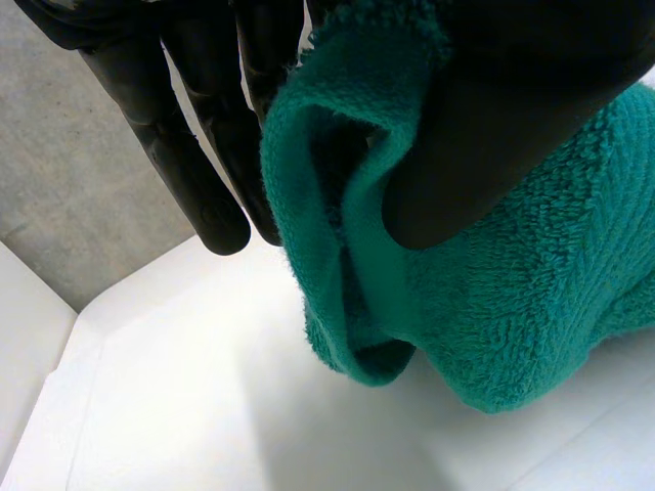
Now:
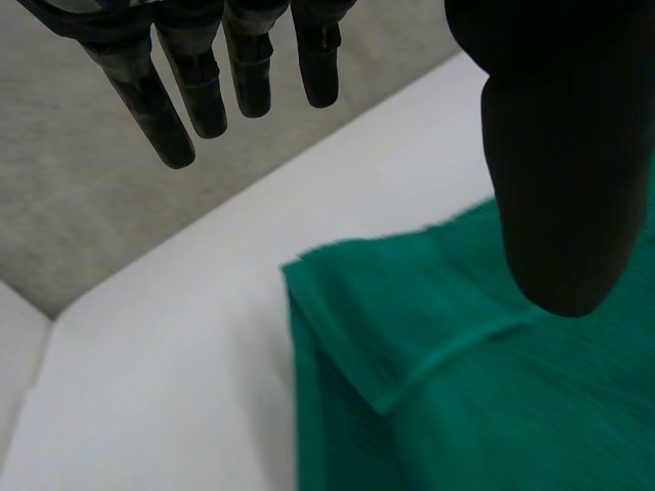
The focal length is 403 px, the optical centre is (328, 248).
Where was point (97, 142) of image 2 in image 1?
[126, 143]
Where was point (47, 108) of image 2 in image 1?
[83, 111]
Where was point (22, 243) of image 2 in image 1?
[53, 237]
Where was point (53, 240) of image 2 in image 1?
[82, 235]
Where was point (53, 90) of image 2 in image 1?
[89, 94]
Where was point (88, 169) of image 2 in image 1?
[117, 168]
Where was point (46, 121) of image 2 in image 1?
[81, 122]
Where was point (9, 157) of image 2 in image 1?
[47, 155]
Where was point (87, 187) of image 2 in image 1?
[115, 186]
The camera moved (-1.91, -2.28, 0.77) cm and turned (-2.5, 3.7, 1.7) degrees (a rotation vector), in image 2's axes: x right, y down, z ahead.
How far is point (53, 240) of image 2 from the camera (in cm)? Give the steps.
In image 1: (82, 235)
Lens distortion: small
Corrected for the turn = (82, 235) rotated by (2.5, -3.7, -1.7) degrees = (44, 224)
Shift in y = 224 - 240 = -16 px
Pixels from centre = 224 - 248 = -24 px
Depth = (focal length * move down - pixels from centre * move ahead) / shift = (403 * (-2.28) - (-24) * 0.77) / (-16) = (-918.84 - (-18.48)) / (-16) = -900.36 / (-16) = 56.3 cm
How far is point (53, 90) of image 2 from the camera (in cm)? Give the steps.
In image 1: (89, 94)
Lens distortion: small
Corrected for the turn = (89, 94) rotated by (2.5, -3.7, -1.7) degrees = (42, 74)
Shift in y = 74 - 90 = -16 px
Pixels from centre = 74 - 248 = -174 px
Depth = (focal length * move down - pixels from centre * move ahead) / shift = (403 * (-2.28) - (-174) * 0.77) / (-16) = (-918.84 - (-133.98)) / (-16) = -784.86 / (-16) = 49.1 cm
